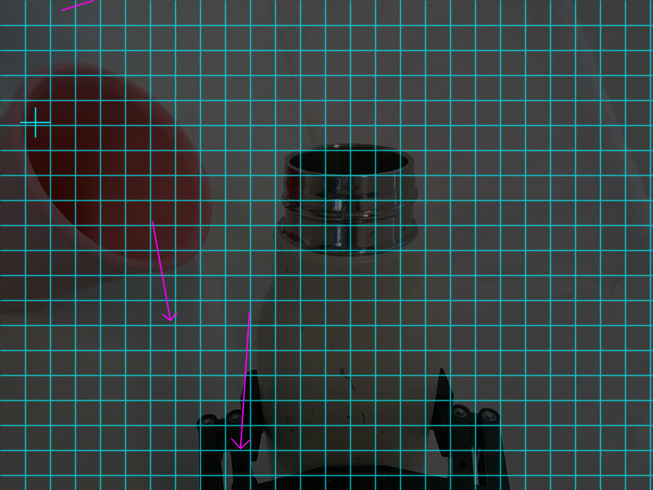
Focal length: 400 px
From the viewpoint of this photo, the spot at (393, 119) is 46 centimeters away.
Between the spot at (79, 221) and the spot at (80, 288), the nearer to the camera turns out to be the spot at (80, 288).
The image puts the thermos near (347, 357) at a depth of 12 centimeters.
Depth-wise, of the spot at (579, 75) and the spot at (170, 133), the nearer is the spot at (170, 133).
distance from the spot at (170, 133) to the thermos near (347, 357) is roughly 11 centimeters
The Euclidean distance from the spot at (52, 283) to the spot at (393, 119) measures 40 centimeters.
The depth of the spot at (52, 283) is 13 centimeters.
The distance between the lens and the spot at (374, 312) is 12 centimeters.
